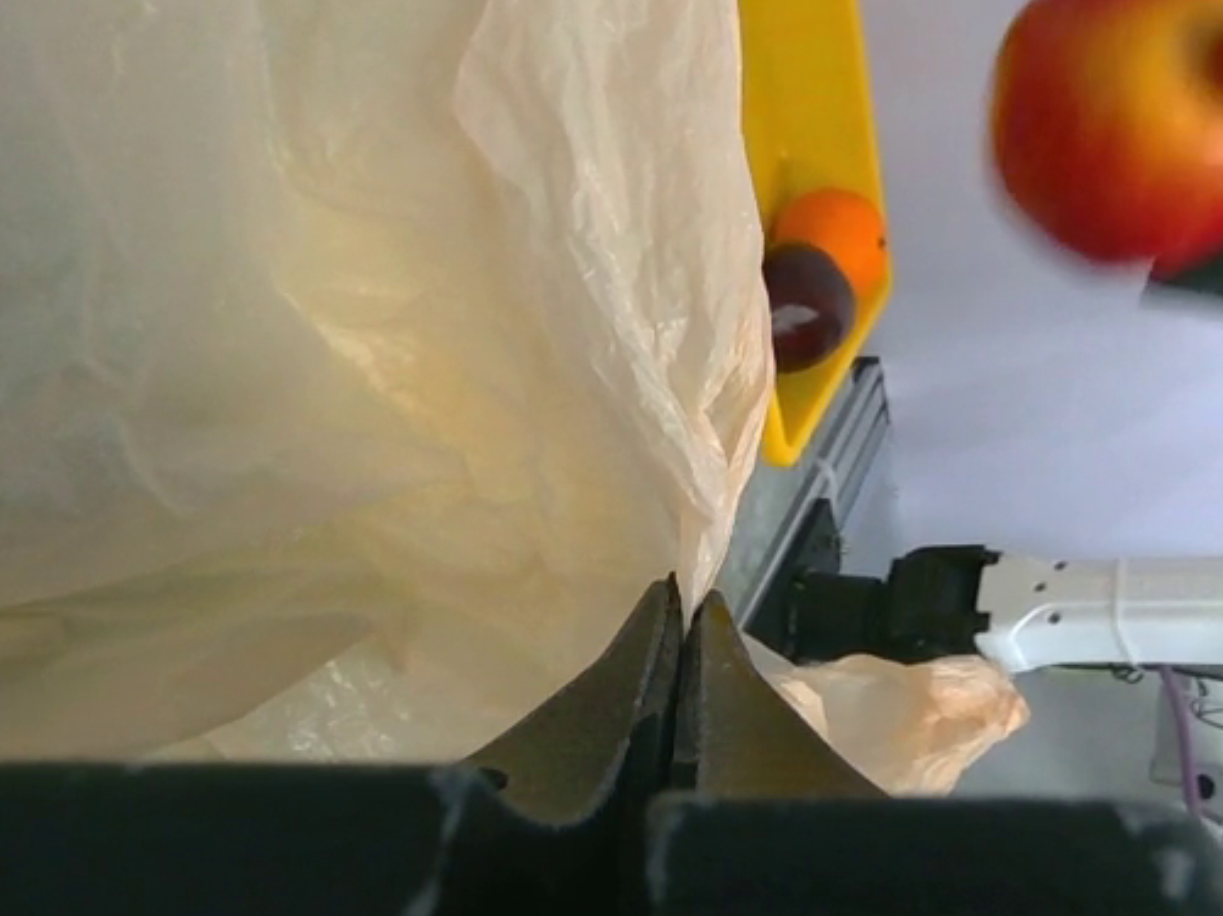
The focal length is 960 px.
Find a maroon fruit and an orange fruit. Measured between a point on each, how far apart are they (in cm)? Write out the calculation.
Maroon fruit: pixel (806, 284), depth ~ 52.7 cm
Orange fruit: pixel (838, 223), depth ~ 59.9 cm
Offset across the image ~ 6.0 cm
Depth offset = 59.9 - 52.7 = 7.2 cm
Straight-line distance = sqrt(offset across the image**2 + depth offset**2) = sqrt(6.0**2 + 7.2**2) = 9.4 cm
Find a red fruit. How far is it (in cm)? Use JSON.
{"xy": [1175, 81], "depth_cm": 19.0}
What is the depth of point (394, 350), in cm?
15.0
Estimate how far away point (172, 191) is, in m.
0.147
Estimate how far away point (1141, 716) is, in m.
0.955
